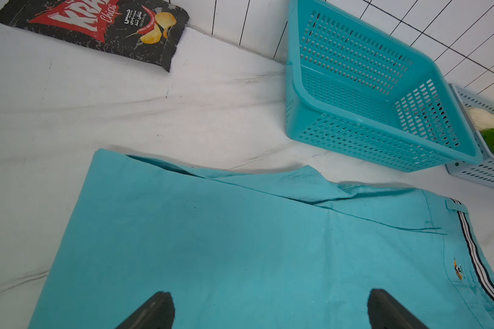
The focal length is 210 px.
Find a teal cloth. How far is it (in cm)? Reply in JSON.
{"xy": [269, 252], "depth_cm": 24.4}
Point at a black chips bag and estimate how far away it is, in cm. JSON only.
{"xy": [134, 27], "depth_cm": 31.6}
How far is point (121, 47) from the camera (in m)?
0.294
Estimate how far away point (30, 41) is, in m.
0.260
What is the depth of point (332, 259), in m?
0.268
